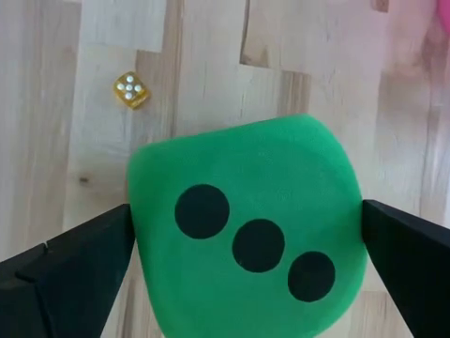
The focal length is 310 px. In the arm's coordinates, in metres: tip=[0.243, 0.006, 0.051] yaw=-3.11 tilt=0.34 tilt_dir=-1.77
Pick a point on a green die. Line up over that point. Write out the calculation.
Green die: pixel (245, 196)
Where the gripper would land: (256, 219)
Error right in the picture ≈ -0.006 m
Error up in the picture ≈ 0.009 m
Picture right, in the arm's axes = (cos(yaw), sin(yaw)) = (cos(-3.11), sin(-3.11)) = (-1.000, -0.032)
Picture up, in the arm's axes = (-sin(yaw), cos(yaw)) = (0.032, -1.000)
Move = error right * picture right + error up * picture up = -0.006 * (-1.000, -0.032) + 0.009 * (0.032, -1.000) = (0.006, -0.009) m
Target = tip + move = (0.243, 0.006) + (0.006, -0.009) = (0.249, -0.003) m
Distance to move = sqrt(0.006^2 + (-0.009)^2) = 0.011 m
Lined up to begin with (within 0.02 m)? 0.011 < 0.02, so yes
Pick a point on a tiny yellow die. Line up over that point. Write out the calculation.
Tiny yellow die: pixel (130, 90)
Where the gripper would land: (256, 219)
Error right in the picture ≈ -0.056 m
Error up in the picture ≈ 0.056 m
Picture right, in the arm's axes = (cos(yaw), sin(yaw)) = (cos(-3.11), sin(-3.11)) = (-1.000, -0.032)
Picture up, in the arm's axes = (-sin(yaw), cos(yaw)) = (0.032, -1.000)
Move = error right * picture right + error up * picture up = -0.056 * (-1.000, -0.032) + 0.056 * (0.032, -1.000) = (0.058, -0.054) m
Target = tip + move = (0.243, 0.006) + (0.058, -0.054) = (0.301, -0.048) m
Distance to move = sqrt(0.058^2 + (-0.054)^2) = 0.079 m
Lined up to begin with (within 0.02 m)? 0.079 >= 0.02, so no
